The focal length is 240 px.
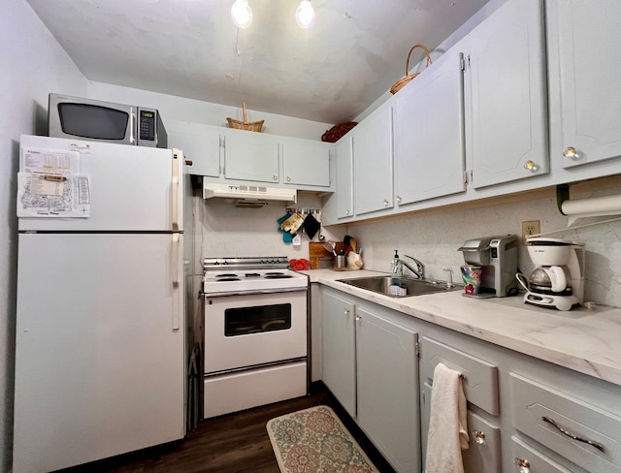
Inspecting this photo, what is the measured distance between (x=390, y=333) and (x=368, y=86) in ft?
6.55

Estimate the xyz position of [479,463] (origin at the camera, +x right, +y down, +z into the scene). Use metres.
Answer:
(0.55, 0.74, 0.79)

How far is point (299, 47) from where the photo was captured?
1.64 metres

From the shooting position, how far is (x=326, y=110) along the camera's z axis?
2.46 meters

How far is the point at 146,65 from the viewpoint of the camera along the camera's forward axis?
71.8 inches

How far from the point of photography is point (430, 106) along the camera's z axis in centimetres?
134

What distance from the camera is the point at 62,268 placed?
4.17 feet

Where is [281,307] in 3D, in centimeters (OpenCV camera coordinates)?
(-22, 56, 188)

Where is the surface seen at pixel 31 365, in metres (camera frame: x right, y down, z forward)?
(-1.41, 0.65, 1.22)

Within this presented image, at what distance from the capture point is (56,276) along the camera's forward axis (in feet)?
4.14

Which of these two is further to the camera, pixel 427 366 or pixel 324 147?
pixel 324 147

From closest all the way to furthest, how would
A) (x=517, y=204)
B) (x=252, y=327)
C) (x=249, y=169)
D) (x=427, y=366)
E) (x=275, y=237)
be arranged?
(x=427, y=366), (x=517, y=204), (x=252, y=327), (x=249, y=169), (x=275, y=237)

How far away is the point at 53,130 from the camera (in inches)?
53.6

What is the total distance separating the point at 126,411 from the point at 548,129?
2384 mm

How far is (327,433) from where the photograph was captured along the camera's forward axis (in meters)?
1.53

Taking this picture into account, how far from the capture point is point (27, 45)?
53.2 inches

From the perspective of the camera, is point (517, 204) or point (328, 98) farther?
point (328, 98)

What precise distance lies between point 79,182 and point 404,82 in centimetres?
201

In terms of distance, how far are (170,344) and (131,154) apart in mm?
1132

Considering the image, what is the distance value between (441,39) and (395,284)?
172 centimetres

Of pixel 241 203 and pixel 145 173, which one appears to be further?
pixel 241 203

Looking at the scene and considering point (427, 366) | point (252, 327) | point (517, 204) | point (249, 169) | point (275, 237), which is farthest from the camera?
point (275, 237)

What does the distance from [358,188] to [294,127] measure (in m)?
1.14
